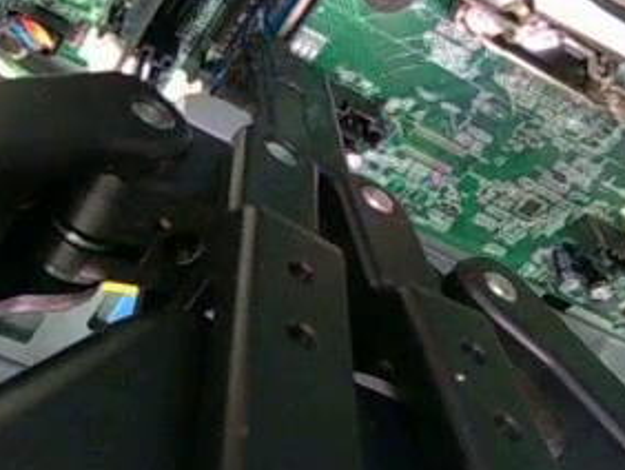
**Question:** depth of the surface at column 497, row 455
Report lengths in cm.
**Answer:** 8.7 centimeters

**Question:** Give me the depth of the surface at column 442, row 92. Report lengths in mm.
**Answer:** 198 millimeters

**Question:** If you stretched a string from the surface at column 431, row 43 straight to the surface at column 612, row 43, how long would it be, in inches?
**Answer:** 1.5 inches

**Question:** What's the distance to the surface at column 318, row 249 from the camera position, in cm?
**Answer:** 10.4 centimeters

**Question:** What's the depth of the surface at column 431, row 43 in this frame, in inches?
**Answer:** 7.5 inches

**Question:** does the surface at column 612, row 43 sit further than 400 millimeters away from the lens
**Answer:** No

